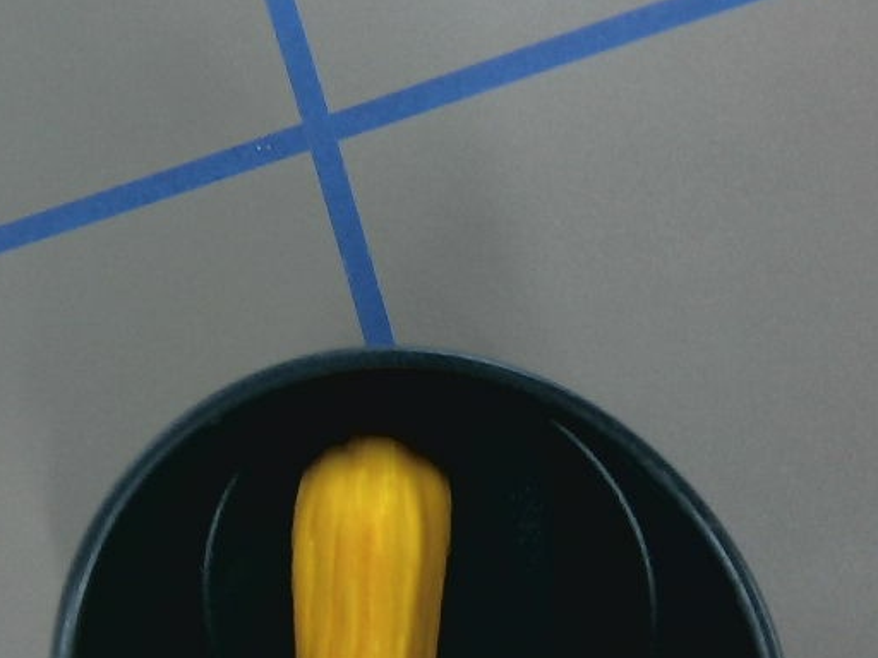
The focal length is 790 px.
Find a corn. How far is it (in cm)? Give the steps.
Location: (374, 504)
Endpoints: (293, 578), (442, 583)
Span in the image = √((442 − 293)² + (583 − 578)²) = 149 px
Real span ≈ 4.1 cm
Depth = focal length × real span / span in the image = 790 × 4.1 / 149 = 21.7 cm
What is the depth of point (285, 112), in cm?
29.6
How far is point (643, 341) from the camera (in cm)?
27.1
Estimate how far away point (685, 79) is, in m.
0.27
